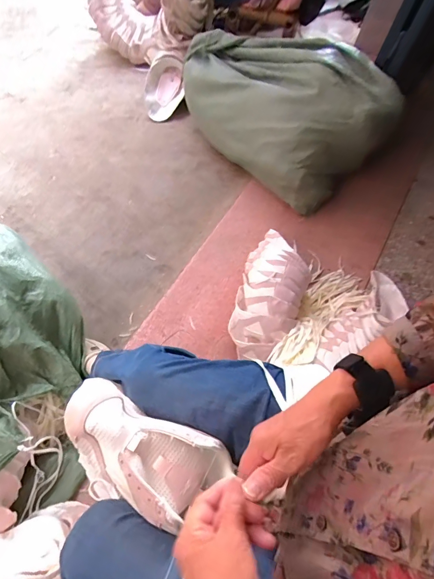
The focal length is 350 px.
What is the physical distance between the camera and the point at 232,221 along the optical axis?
1.144m

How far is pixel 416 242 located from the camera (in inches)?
46.88

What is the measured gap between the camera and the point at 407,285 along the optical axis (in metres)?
1.099

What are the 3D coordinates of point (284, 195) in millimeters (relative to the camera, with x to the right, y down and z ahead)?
(229, -317, 1168)

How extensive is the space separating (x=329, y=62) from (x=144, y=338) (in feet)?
3.191

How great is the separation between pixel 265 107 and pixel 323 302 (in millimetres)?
603

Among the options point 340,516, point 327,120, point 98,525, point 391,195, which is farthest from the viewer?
point 391,195

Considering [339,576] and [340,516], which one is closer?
[339,576]

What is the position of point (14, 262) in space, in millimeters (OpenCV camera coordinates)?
(-448, -59, 762)

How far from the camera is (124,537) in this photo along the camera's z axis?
1.215 ft

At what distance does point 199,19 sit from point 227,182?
2.274 feet

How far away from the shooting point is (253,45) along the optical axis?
117.8 cm

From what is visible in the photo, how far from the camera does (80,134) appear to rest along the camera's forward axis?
139.6 cm

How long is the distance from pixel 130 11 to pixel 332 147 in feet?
3.807

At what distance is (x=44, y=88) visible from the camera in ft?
4.949

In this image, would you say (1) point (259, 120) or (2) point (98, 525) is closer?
(2) point (98, 525)

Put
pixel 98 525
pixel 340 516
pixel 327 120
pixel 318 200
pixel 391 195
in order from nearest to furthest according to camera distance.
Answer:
1. pixel 340 516
2. pixel 98 525
3. pixel 327 120
4. pixel 318 200
5. pixel 391 195

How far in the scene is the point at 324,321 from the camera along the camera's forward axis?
3.090 feet

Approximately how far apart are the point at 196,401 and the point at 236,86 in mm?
1053

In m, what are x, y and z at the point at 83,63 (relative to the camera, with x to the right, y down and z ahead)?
(-0.641, -1.089, 1.661)

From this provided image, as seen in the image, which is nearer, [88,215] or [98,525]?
[98,525]

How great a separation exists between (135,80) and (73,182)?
2.330 ft

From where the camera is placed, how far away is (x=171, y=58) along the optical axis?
4.684ft
